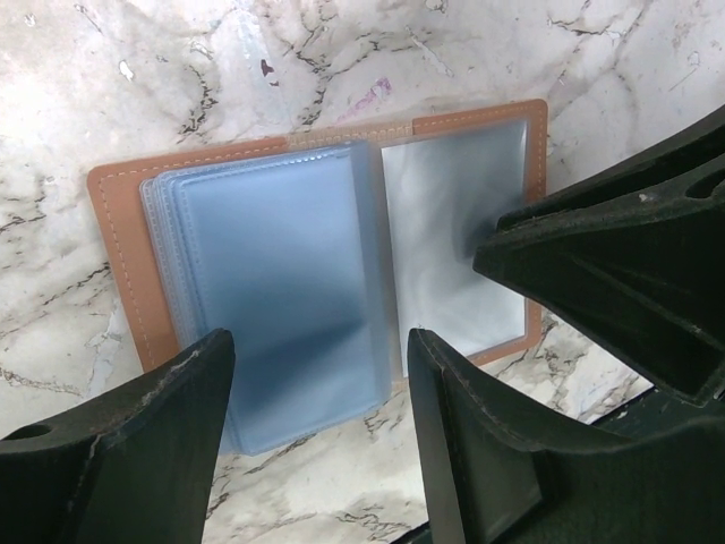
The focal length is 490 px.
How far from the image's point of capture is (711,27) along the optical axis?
213 mm

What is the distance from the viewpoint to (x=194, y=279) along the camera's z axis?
0.140 metres

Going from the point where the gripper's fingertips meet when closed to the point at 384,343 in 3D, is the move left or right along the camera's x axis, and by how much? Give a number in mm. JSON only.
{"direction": "right", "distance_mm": 20}

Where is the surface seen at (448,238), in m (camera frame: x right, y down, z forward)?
(0.032, -0.013, 0.188)

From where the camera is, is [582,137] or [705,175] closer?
[705,175]

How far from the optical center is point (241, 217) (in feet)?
0.457

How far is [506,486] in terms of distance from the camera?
0.065 meters

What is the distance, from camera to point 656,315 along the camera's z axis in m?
0.141

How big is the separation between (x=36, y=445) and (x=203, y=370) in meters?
0.053

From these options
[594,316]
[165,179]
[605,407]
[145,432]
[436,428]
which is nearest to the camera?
[145,432]

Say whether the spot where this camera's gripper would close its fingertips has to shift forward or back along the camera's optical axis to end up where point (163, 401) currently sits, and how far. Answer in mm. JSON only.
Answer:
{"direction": "back", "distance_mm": 60}

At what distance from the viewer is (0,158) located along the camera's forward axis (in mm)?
126

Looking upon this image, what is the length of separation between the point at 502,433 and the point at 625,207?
8.7 centimetres

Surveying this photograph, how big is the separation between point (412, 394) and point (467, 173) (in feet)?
0.286

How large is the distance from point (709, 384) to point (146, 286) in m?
0.160

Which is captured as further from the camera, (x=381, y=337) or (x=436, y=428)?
(x=381, y=337)

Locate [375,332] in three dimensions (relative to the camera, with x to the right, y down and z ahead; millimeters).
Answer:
(4, 21, 173)

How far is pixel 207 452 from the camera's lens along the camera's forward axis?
116 millimetres

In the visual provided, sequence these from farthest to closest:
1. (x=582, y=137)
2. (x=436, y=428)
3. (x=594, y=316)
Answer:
(x=582, y=137) → (x=594, y=316) → (x=436, y=428)

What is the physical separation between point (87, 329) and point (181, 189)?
56 mm

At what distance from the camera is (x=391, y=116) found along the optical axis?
6.56 inches

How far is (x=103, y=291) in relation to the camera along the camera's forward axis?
0.146 metres

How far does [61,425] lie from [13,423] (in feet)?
0.315

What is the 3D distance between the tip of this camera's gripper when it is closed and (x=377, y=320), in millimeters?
30

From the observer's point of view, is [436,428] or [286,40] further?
[286,40]

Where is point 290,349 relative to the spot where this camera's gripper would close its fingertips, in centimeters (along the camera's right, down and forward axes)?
(-1.1, 0.5, 1.0)

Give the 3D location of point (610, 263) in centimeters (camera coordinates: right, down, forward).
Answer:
(7.1, -0.2, 14.3)
